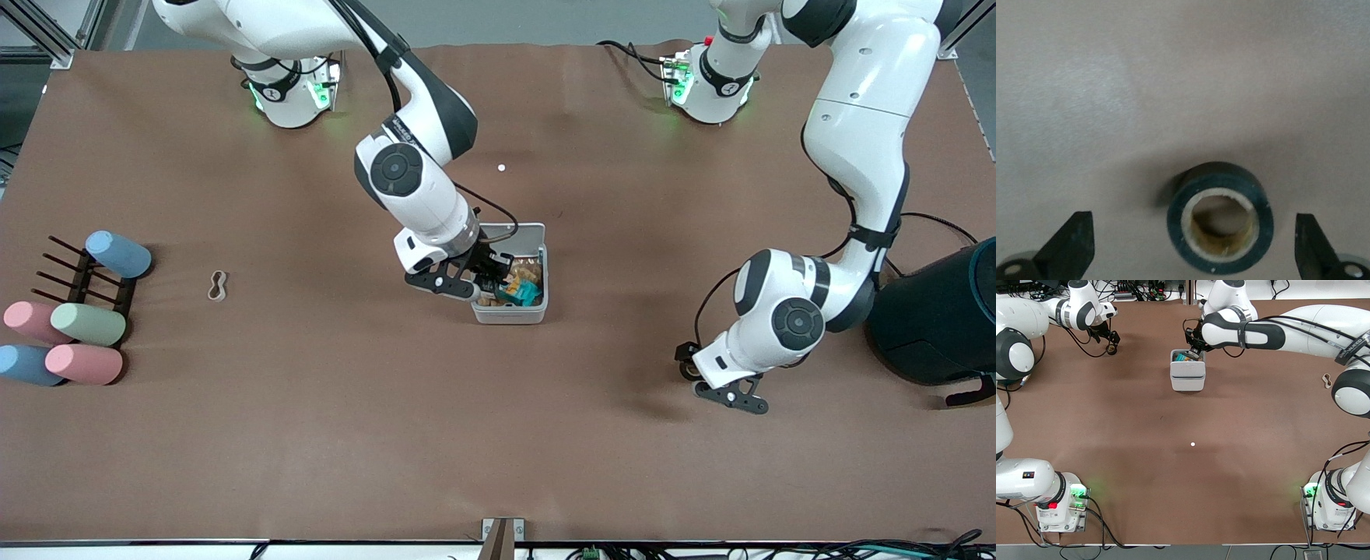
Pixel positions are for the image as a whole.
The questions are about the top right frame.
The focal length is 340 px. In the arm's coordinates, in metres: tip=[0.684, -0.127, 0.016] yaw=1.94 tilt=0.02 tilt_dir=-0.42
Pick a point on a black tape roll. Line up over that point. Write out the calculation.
Black tape roll: pixel (1220, 218)
Where the gripper would land: (1194, 235)
Gap right in the picture ≈ 0.013 m
Gap up in the picture ≈ 0.003 m
Picture right, in the arm's axes = (cos(yaw), sin(yaw)) = (cos(1.94), sin(1.94)) = (-0.361, 0.933)
Picture up, in the arm's axes = (-sin(yaw), cos(yaw)) = (-0.933, -0.361)
Move = gap right × picture right + gap up × picture up = 0.013 × (-0.361, 0.933) + 0.003 × (-0.933, -0.361) = (-0.007, 0.011) m
Goal = tip + move = (0.684, -0.127) + (-0.007, 0.011) = (0.677, -0.116) m
Distance to move = √((-0.007)² + 0.011²) = 0.013 m
Already lined up (within 0.02 m)? 0.013 < 0.02, so yes
